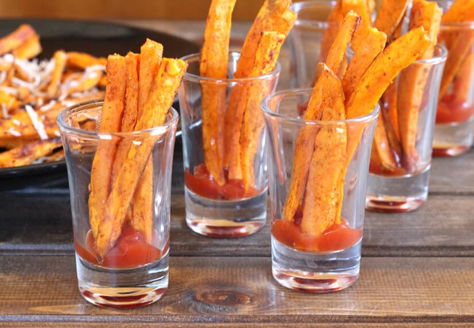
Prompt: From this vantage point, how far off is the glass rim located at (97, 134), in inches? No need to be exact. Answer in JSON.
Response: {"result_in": 15}

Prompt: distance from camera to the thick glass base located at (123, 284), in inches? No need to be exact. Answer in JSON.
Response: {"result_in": 16}

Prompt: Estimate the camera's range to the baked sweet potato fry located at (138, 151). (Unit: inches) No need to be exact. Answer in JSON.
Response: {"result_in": 16}

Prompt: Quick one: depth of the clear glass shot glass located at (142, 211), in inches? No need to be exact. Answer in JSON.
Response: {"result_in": 16}

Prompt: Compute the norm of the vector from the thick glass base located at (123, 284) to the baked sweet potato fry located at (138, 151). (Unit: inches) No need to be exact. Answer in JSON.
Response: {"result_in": 2}

